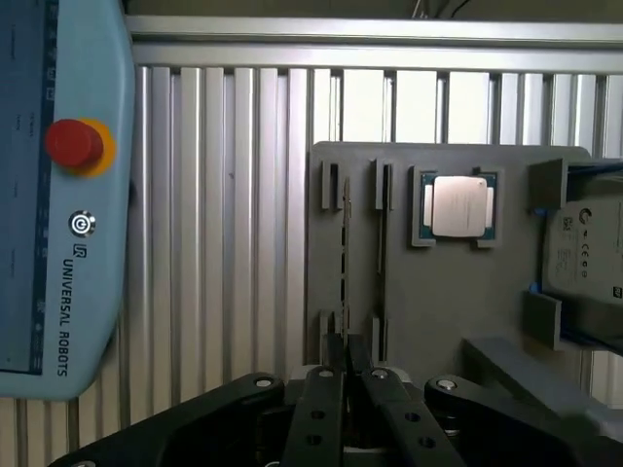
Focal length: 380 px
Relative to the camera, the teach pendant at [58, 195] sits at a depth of 24.7 cm.
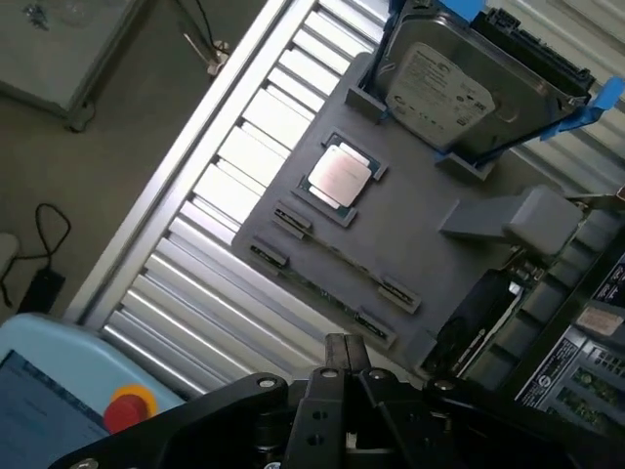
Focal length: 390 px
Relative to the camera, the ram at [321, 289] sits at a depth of 33.5 cm.
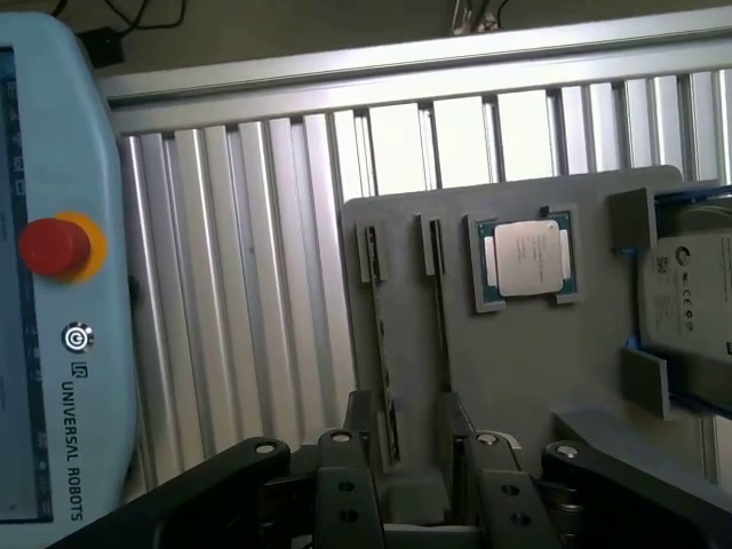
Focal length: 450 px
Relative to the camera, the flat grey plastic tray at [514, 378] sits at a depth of 27.5 cm.
